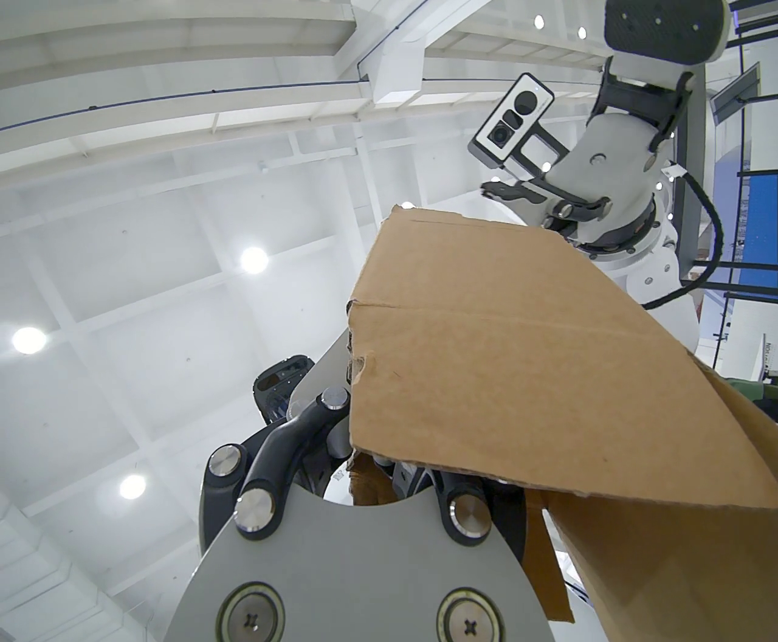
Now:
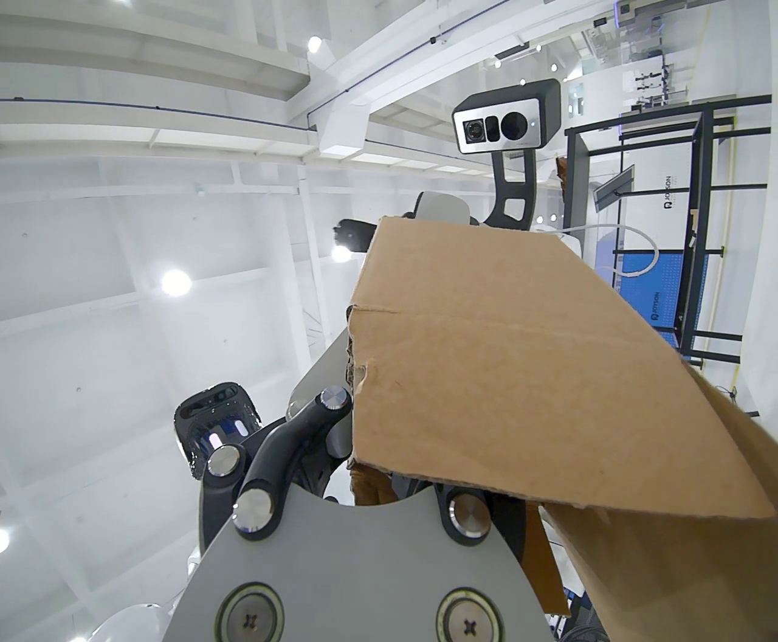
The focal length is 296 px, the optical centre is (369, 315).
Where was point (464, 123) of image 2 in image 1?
moved
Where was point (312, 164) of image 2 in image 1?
[368, 119]
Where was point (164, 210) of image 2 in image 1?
[236, 191]
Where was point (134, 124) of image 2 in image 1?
[196, 112]
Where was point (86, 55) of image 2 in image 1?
[141, 49]
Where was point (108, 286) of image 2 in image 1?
[201, 267]
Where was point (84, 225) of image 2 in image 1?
[172, 215]
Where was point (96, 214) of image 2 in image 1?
[180, 204]
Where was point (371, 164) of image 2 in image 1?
[432, 106]
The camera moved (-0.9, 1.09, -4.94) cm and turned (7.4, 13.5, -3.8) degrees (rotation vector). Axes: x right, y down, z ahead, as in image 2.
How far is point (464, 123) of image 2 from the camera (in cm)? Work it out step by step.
Match in image 1: it moved, so can't triangulate
Depth by eye ~ 19.8 cm
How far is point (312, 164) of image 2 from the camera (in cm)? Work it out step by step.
Match in image 1: (368, 119)
Lens distortion: small
Without the rotation = (368, 119) rotated by (-7.4, -13.5, 3.8) degrees = (311, 164)
Parallax in x = 311 - 312 = -1 px, too small to triangulate
Depth by eye ~ 385.8 cm
